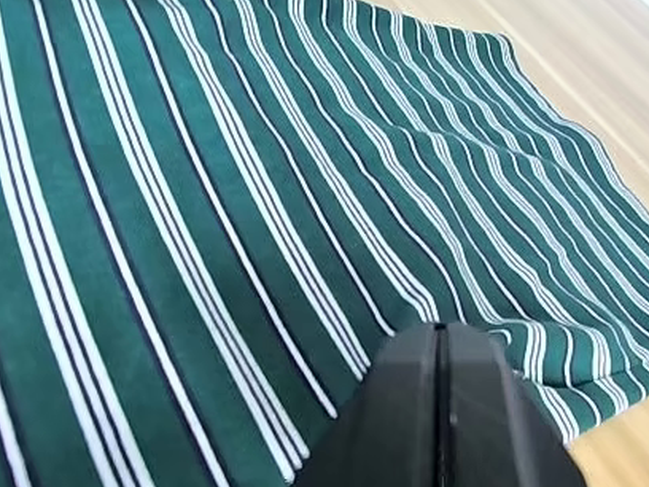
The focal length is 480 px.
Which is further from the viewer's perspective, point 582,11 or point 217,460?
point 582,11

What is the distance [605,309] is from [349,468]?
0.753ft

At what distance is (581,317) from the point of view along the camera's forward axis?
0.227 metres

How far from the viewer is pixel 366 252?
0.216 meters

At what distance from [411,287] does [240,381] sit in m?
0.083

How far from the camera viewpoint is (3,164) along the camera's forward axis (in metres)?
0.195

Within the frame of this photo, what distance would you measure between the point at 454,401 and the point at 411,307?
5.28 inches

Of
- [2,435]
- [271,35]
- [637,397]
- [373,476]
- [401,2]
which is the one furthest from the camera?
[401,2]

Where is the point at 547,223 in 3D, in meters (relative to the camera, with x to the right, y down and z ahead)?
(0.132, -0.012, 0.273)

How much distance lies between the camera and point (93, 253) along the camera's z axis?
183 millimetres

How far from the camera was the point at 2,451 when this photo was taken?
142mm

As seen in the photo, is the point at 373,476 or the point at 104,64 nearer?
the point at 373,476

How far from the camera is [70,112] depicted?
8.71 inches

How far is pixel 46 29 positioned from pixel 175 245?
132 millimetres

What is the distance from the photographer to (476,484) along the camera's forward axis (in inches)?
2.20

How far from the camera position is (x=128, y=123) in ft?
0.742

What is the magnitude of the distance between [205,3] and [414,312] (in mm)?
219

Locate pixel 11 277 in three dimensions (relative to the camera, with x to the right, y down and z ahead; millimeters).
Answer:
(-99, 12, 172)

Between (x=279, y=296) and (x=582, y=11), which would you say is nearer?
(x=279, y=296)

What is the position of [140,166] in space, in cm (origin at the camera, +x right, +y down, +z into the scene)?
(-7.2, -3.0, 21.2)

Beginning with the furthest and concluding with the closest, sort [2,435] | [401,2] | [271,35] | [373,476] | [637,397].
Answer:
[401,2], [271,35], [637,397], [2,435], [373,476]

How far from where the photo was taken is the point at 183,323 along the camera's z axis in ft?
0.567

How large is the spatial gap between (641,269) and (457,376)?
0.266 m
